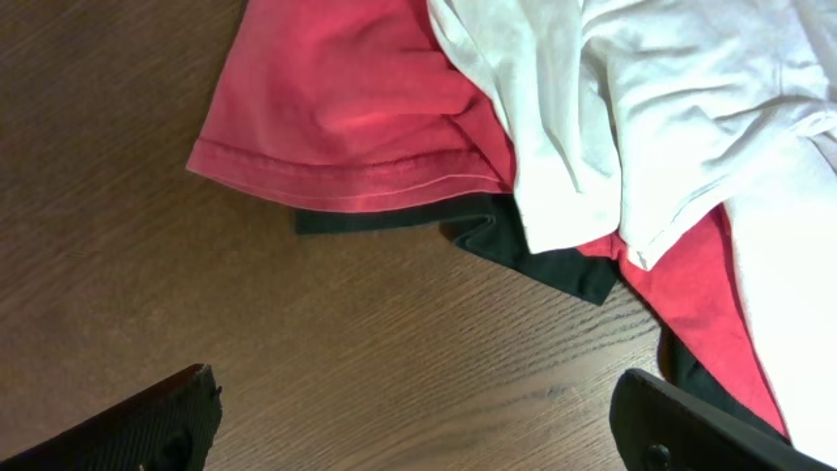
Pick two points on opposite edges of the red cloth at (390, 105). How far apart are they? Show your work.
Physical size ≈ 13.0 cm
Edges: (212, 105), (491, 105)
Apparent size = 491 - 212 = 279 px
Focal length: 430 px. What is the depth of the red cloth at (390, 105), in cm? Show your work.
Depth = focal length * physical size / apparent size = 430 * 13.0 / 279 = 20.0 cm
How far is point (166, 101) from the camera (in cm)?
20.3
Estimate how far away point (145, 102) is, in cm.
20.3
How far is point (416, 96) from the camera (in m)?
0.18
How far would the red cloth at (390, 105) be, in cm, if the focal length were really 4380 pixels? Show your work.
Depth = focal length * physical size / apparent size = 4380 * 13.0 / 279 = 204.1 cm
